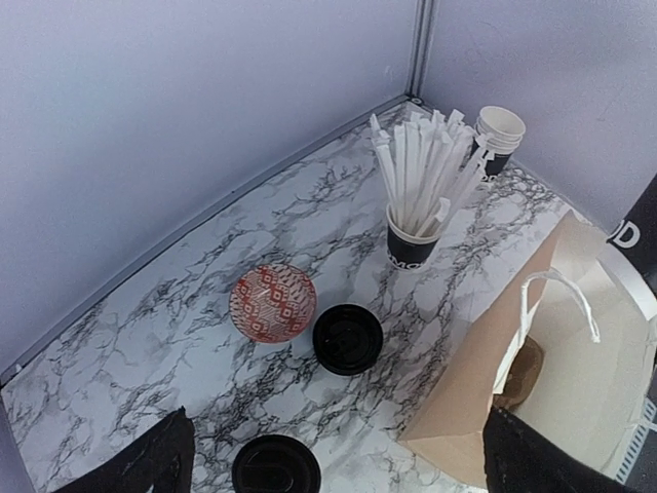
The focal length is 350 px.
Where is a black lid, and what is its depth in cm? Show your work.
Position in the image: (347, 336)
Endpoints: (348, 304), (348, 375)
Size in pixels = 375 - 304 = 71 px
Actual size ≈ 9.3 cm
Depth = focal length × actual size / size in pixels = 350 × 9.3 / 71 = 45.8 cm
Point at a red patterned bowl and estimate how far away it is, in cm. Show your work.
Position in the image: (274, 297)
Endpoints: (230, 303), (316, 303)
Size in pixels = 316 - 230 = 86 px
Actual size ≈ 11.8 cm
Depth = focal length × actual size / size in pixels = 350 × 11.8 / 86 = 48.0 cm
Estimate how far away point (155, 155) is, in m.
0.476
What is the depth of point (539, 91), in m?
0.591
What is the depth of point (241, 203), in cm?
61.6
